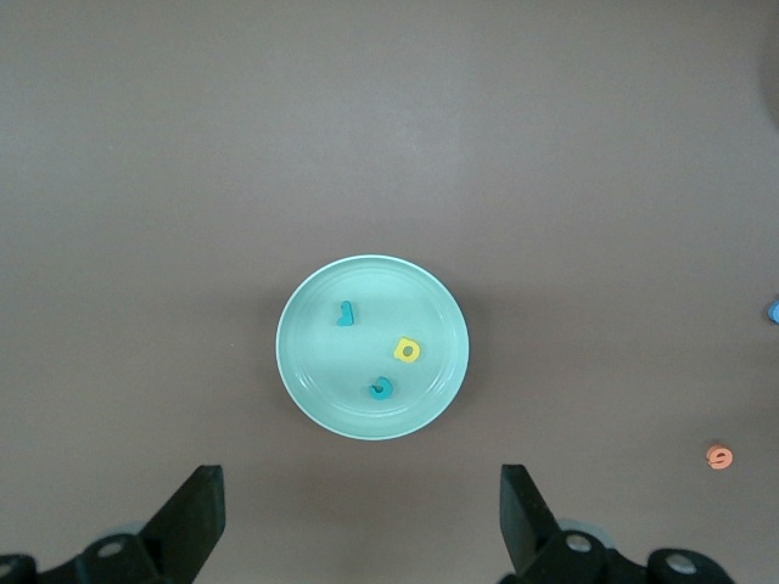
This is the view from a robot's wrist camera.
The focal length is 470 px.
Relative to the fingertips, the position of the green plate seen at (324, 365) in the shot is higher.
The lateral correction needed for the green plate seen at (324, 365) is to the left.
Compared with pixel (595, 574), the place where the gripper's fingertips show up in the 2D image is higher.
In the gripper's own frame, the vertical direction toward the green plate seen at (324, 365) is down.
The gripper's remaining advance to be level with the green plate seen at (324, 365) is 0.34 metres.
